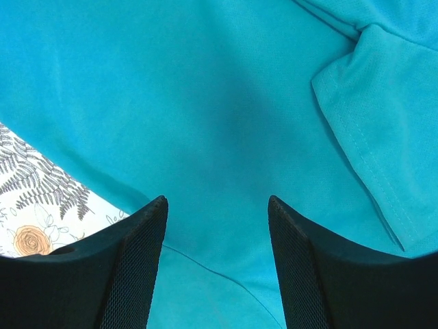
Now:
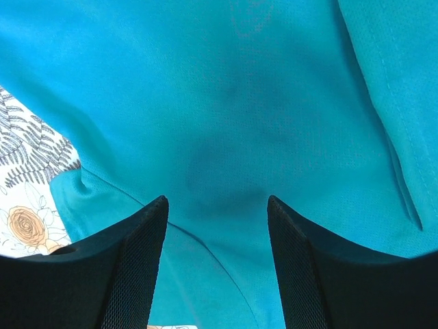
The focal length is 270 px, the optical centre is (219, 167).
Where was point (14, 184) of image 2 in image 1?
[24, 206]
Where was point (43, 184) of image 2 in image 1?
[52, 204]
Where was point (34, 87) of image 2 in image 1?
[52, 124]
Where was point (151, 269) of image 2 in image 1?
on the gripper
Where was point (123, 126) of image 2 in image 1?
[126, 154]
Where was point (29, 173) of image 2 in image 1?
[39, 196]
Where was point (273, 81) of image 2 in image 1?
[241, 120]
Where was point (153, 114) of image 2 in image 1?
[151, 144]
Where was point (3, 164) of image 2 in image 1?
[15, 189]
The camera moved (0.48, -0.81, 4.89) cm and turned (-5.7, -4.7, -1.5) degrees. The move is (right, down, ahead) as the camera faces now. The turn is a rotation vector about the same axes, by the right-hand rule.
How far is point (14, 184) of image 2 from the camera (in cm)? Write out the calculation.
Match in image 1: (24, 206)
Lens distortion: small
With the camera's turn undone = (24, 206) rotated by (5.7, 4.7, 1.5) degrees = (57, 173)
Parallax in x = 57 - 14 = 43 px
Pixels from centre = 57 - 219 = -162 px
Depth = (focal length · move right - pixels from centre · move ahead) / parallax = (270 · 0.48 - (-162) · 4.89) / 43 = (129.6 - (-792.18)) / 43 = 921.78 / 43 = 21.4 cm
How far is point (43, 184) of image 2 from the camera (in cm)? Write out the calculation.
Match in image 1: (52, 204)
Lens distortion: small
With the camera's turn undone = (52, 204) rotated by (5.7, 4.7, 1.5) degrees = (82, 172)
Parallax in x = 82 - 43 = 39 px
Pixels from centre = 82 - 219 = -137 px
Depth = (focal length · move right - pixels from centre · move ahead) / parallax = (270 · 0.48 - (-137) · 4.89) / 39 = (129.6 - (-669.93)) / 39 = 799.53 / 39 = 20.5 cm
